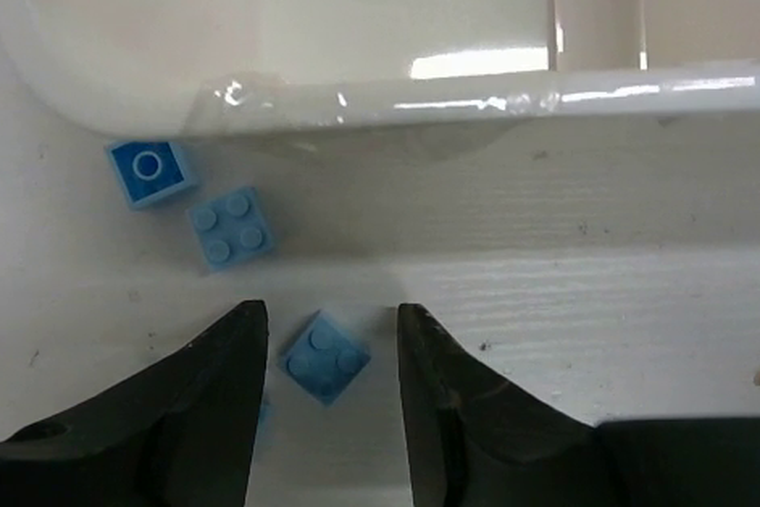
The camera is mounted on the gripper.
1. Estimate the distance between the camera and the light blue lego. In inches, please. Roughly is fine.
6 inches
